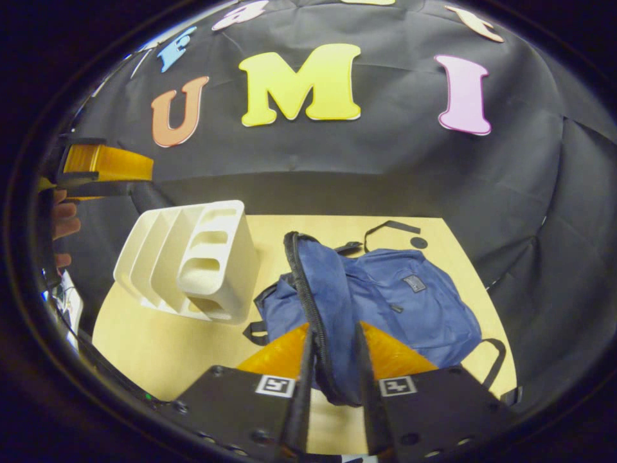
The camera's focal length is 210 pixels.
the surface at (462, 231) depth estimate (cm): 63.7
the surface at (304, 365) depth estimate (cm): 8.2
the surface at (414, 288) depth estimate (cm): 37.8
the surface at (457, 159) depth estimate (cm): 49.4
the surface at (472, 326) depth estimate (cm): 27.1
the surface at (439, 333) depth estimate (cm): 27.9
